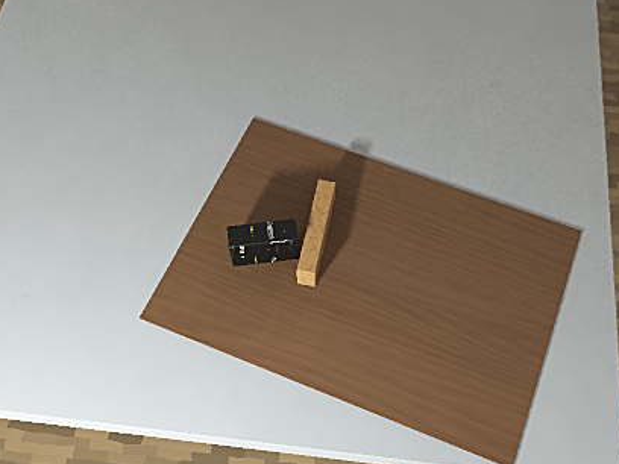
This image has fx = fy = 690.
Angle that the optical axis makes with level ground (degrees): 61 deg
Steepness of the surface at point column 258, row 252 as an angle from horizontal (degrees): 90 deg
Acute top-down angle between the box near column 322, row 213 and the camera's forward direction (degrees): 13 deg
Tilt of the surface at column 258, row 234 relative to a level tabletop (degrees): 1 deg
